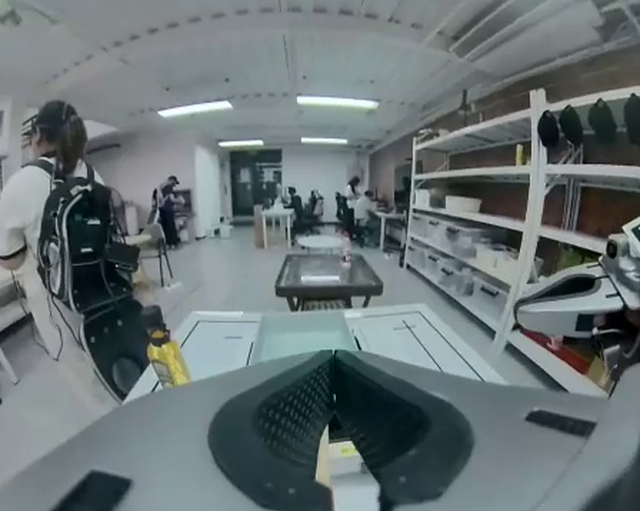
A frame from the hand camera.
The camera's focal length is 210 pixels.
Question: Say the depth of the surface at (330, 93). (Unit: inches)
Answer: 129.1 in

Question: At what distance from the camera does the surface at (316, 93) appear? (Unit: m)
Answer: 3.297 m

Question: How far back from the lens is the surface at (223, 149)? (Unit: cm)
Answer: 561.9 cm

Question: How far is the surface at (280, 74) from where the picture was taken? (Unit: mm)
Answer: 2626 mm

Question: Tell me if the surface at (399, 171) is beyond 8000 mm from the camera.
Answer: no

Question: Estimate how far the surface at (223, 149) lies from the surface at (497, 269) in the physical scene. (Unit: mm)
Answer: 6790 mm

